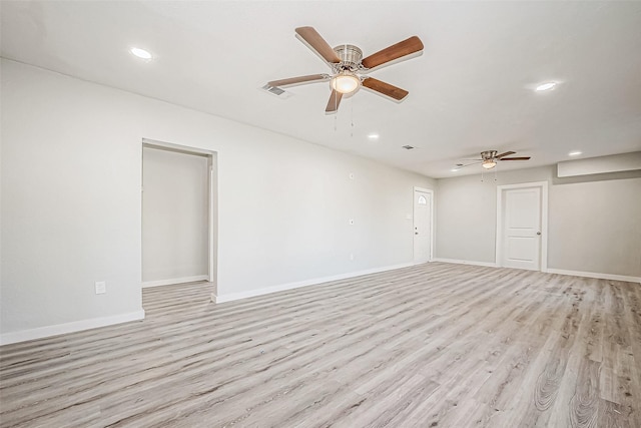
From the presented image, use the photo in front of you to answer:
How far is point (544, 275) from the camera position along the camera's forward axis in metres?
6.46

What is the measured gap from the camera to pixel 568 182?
21.5ft

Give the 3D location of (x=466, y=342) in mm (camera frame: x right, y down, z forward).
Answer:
(1503, 1323, 2764)

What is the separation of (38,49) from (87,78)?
514 mm

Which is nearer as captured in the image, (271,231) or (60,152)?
(60,152)

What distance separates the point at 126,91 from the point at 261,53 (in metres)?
1.98

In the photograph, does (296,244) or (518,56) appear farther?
(296,244)

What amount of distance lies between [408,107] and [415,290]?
10.3 feet

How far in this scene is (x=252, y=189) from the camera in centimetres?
437

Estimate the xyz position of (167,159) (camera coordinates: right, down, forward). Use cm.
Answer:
(-306, -108, 536)

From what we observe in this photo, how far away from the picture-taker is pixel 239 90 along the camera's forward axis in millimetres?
3162

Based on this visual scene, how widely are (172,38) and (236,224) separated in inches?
99.2

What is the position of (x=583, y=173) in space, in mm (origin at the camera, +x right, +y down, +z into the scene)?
(6095, -929, 6211)

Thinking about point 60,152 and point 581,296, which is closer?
point 60,152

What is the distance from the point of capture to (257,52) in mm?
2432

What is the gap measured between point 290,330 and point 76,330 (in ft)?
7.61

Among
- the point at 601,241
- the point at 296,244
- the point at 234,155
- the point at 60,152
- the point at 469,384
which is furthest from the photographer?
the point at 601,241

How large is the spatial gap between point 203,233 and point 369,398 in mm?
4941

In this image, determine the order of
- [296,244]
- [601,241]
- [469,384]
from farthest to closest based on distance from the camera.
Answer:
[601,241] → [296,244] → [469,384]

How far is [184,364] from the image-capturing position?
7.53 feet

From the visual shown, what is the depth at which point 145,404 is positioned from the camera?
5.87ft

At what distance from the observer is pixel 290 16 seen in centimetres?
199

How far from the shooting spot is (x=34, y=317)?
8.93ft
